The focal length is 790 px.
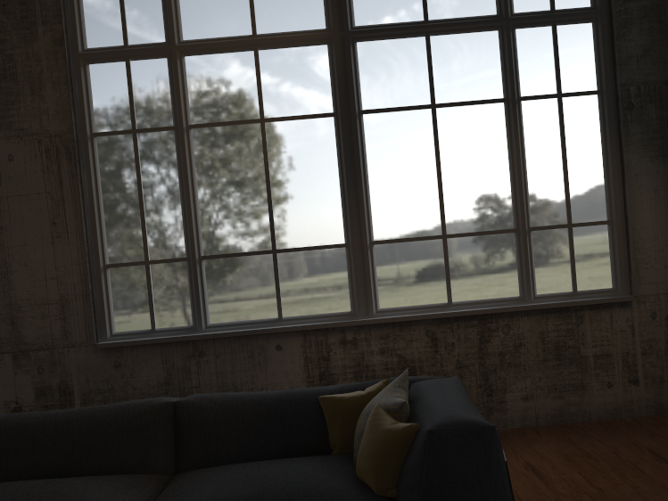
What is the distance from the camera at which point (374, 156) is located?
6300 millimetres

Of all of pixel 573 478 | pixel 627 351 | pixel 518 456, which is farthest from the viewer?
pixel 627 351

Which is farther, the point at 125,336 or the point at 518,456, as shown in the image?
the point at 125,336

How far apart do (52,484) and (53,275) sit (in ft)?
10.3

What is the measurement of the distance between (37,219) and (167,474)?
10.6 ft

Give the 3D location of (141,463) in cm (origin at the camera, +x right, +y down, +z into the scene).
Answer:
(-90, 100, 371)

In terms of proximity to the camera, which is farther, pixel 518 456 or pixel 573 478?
pixel 518 456

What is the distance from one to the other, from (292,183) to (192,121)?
92cm

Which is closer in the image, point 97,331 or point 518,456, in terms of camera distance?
point 518,456

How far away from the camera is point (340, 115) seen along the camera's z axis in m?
6.27

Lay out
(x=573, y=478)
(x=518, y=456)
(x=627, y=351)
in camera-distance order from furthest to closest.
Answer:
(x=627, y=351), (x=518, y=456), (x=573, y=478)

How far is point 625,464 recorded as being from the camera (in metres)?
4.93

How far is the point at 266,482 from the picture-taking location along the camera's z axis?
124 inches

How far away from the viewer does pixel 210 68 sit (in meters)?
6.32

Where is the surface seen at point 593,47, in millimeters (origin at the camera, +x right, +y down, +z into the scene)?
(2062, -1610, 6287)

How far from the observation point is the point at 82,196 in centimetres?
629

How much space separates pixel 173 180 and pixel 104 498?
347cm

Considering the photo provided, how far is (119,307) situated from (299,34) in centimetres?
258

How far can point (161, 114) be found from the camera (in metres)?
6.32

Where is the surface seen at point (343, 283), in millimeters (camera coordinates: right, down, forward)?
(79, 260, 6291)

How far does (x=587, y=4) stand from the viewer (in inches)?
248

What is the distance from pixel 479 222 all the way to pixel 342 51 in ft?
5.68

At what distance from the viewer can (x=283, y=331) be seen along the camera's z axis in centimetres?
614
